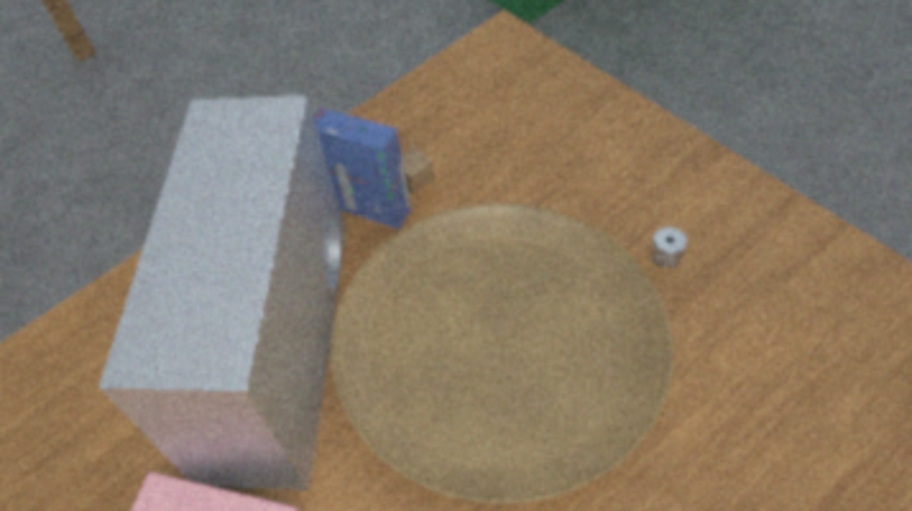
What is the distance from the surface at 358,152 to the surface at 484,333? roughly 15 centimetres
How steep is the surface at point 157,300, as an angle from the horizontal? roughly 0°
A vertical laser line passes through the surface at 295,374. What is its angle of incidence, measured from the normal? roughly 90°
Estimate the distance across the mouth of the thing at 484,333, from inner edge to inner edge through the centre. roughly 22 centimetres
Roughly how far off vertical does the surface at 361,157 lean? roughly 1°
